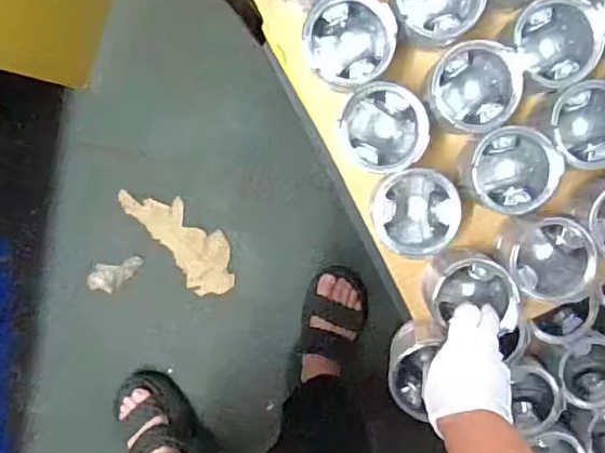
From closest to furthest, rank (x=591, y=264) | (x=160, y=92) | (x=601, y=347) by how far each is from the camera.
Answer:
(x=591, y=264) < (x=601, y=347) < (x=160, y=92)

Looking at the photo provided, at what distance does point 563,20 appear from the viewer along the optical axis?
58.0cm

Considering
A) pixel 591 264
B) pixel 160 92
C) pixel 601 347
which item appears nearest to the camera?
pixel 591 264

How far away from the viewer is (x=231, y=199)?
45.51 inches

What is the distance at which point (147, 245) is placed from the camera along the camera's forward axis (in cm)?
117.7

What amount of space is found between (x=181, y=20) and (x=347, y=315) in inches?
23.78

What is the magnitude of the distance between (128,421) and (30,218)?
1.326 feet

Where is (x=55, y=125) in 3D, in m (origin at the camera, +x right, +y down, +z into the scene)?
(-0.439, -0.181, 1.139)

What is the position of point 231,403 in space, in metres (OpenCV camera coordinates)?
(-0.135, 0.342, 1.179)

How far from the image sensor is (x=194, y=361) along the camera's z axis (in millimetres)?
1184

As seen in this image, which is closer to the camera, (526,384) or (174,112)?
(526,384)

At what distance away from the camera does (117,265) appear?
118.3 centimetres

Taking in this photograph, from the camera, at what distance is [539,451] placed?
737mm

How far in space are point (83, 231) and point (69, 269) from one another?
7.9 cm

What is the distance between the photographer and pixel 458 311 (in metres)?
0.575

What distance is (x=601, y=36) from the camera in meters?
0.542

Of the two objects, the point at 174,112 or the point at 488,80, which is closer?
the point at 488,80

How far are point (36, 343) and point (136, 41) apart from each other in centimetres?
59.0

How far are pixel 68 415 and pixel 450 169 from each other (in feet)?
3.024

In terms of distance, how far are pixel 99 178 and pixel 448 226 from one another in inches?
30.56

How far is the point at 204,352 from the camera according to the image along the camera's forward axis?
46.56 inches

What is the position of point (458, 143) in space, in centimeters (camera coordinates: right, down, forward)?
(16.7, -8.9, 62.9)
